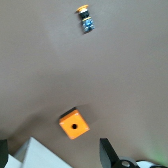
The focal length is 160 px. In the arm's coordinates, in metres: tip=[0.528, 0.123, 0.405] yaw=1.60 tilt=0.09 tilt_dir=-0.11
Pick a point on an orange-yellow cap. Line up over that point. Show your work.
Orange-yellow cap: pixel (85, 19)
Spot straight below the gripper: (61, 78)
Gap right in the image ≈ 0.081 m
Gap up in the image ≈ 0.192 m
Image right, in the arm's axes = (cos(yaw), sin(yaw)) = (cos(1.60), sin(1.60)) = (-0.029, 1.000)
Image up, in the arm's axes = (-sin(yaw), cos(yaw)) = (-1.000, -0.029)
Move = gap right × image right + gap up × image up = 0.081 × (-0.029, 1.000) + 0.192 × (-1.000, -0.029) = (-0.194, 0.075) m
Target = tip + move = (0.528, 0.123) + (-0.194, 0.075) = (0.334, 0.198) m
Distance to move = √((-0.194)² + 0.075²) = 0.208 m
Lined up before moving (within 0.02 m)? 0.208 ≥ 0.02, so no
